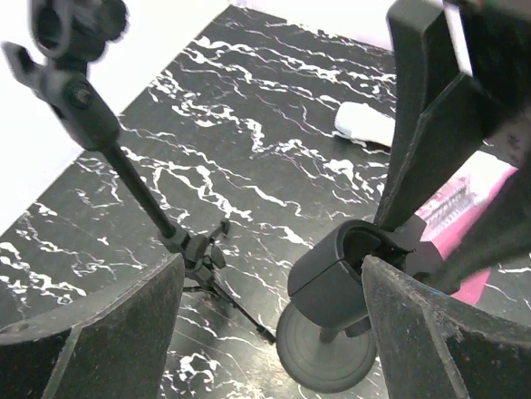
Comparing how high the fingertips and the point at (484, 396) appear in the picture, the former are higher.
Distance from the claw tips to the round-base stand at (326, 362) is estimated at 27.2 cm.
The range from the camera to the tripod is 13.1 cm.
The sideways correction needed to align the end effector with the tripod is 7.5 cm left.
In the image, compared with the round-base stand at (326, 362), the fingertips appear higher.
